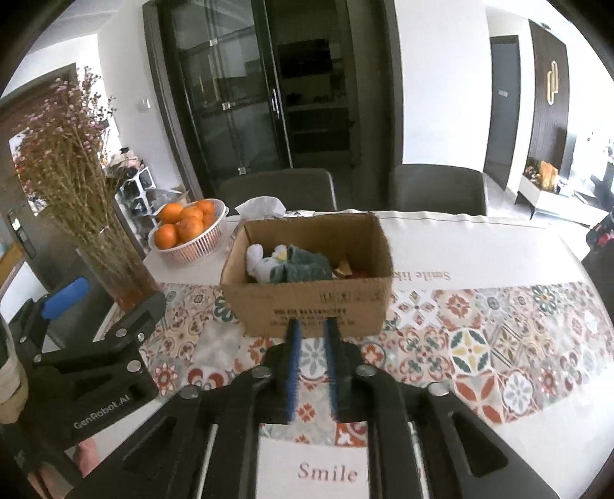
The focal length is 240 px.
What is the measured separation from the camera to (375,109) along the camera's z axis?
4.191ft

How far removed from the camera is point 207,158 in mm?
1547

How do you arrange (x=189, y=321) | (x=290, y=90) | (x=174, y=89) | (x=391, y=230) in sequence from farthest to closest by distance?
(x=290, y=90), (x=174, y=89), (x=391, y=230), (x=189, y=321)

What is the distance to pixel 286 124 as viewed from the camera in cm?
134.6

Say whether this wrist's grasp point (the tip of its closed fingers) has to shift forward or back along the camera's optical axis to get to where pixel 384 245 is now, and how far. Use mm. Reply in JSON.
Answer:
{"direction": "forward", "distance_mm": 204}

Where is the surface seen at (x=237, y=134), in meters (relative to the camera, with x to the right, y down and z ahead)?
(-0.503, -0.897, 1.404)

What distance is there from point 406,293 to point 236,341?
0.340m

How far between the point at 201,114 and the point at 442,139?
63.57 inches

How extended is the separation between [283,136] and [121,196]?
1394 mm

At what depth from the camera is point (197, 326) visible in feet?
1.442

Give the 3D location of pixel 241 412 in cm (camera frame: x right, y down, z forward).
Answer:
(-2.1, 4.5, 6.0)

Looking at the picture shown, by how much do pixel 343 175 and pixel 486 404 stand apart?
2.497 meters

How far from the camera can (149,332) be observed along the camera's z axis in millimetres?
106

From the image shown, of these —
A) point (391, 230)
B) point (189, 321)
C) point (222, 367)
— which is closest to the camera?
point (222, 367)

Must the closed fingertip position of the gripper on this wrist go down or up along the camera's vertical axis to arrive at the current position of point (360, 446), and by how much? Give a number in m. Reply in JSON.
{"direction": "down", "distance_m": 0.219}

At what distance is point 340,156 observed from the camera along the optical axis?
2.919 metres

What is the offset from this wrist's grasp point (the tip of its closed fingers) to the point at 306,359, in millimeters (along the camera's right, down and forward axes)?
(-9, 121, 240)

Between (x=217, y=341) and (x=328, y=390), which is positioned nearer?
(x=328, y=390)

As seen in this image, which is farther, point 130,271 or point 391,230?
point 391,230

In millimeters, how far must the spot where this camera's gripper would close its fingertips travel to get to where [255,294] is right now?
198

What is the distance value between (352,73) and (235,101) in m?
0.787

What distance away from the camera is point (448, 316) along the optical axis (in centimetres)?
38.6

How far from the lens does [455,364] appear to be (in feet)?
1.037

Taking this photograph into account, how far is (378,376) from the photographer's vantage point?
2.98 inches

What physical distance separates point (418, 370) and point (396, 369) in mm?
36

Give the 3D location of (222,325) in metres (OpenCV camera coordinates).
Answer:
(-0.175, 0.122, 0.437)

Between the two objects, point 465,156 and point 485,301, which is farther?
point 465,156
